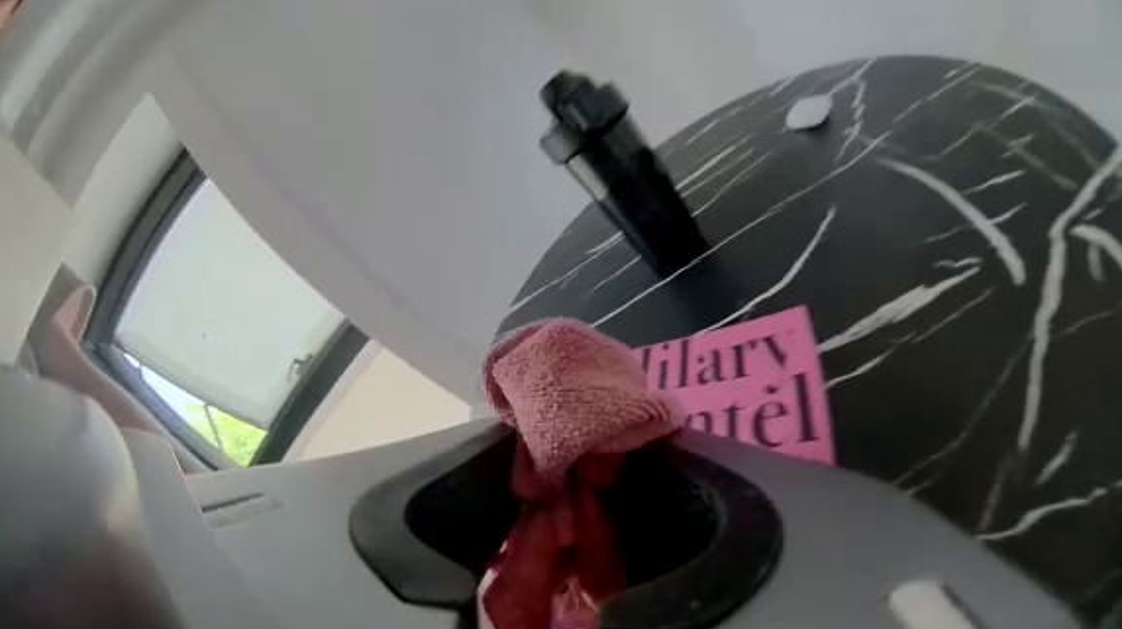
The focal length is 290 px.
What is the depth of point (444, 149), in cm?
69.4
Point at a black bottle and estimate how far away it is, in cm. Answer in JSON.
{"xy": [595, 140], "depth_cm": 23.1}
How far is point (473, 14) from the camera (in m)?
0.730
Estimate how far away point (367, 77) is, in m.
0.591
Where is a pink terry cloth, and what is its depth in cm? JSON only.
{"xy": [560, 383], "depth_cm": 7.5}
